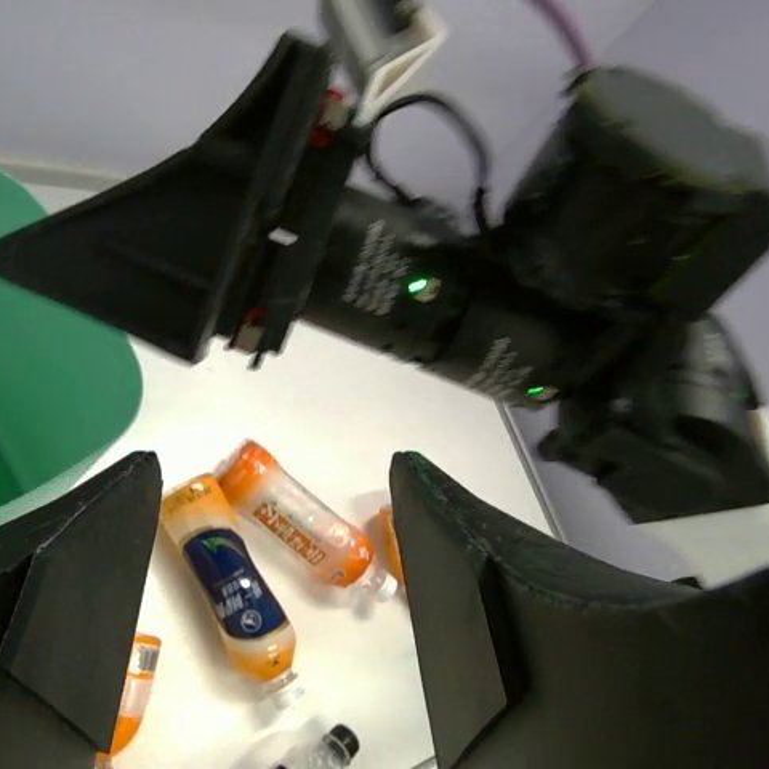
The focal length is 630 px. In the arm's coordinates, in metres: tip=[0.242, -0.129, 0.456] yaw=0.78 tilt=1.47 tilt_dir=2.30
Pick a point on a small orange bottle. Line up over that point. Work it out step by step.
Small orange bottle: at (144, 680)
Spot straight below the gripper: (6, 688)
Offset right in the picture ≈ 0.090 m
Offset up in the picture ≈ 0.005 m
Picture right, in the arm's axes = (cos(yaw), sin(yaw)) = (cos(0.78), sin(0.78)) = (0.711, 0.703)
Picture up, in the arm's axes = (-sin(yaw), cos(yaw)) = (-0.703, 0.711)
Move = offset right × picture right + offset up × picture up = 0.090 × (0.711, 0.703) + 0.005 × (-0.703, 0.711) = (0.060, 0.067) m
Target = tip + move = (0.242, -0.129) + (0.060, 0.067) = (0.302, -0.062) m
Length of the move = √(0.060² + 0.067²) = 0.090 m
Lined up before the move (within 0.02 m)? 0.090 ≥ 0.02, so no
